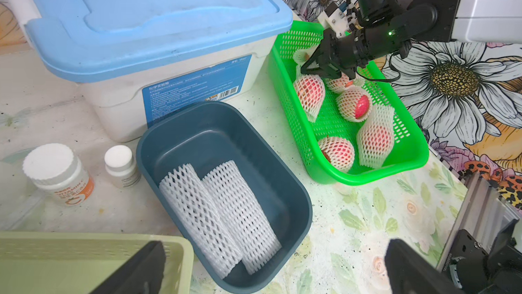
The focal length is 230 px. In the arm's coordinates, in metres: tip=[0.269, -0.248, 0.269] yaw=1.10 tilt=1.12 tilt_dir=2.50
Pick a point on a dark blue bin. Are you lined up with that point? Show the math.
Dark blue bin: at (206, 136)
Spot straight below the gripper: (219, 284)
Offset right in the picture ≈ -0.044 m
Offset up in the picture ≈ 0.211 m
Picture right, in the arm's axes = (cos(yaw), sin(yaw)) = (cos(1.10), sin(1.10)) = (0.454, 0.891)
Picture up, in the arm's axes = (-sin(yaw), cos(yaw)) = (-0.891, 0.454)
Move = offset right * picture right + offset up * picture up = -0.044 * (0.454, 0.891) + 0.211 * (-0.891, 0.454) = (-0.208, 0.057) m
Target = tip + move = (0.269, -0.248) + (-0.208, 0.057) = (0.061, -0.191) m
Distance to move = sqrt((-0.208)^2 + 0.057^2) = 0.216 m
Lined up (within 0.02 m)? 0.216 >= 0.02, so no
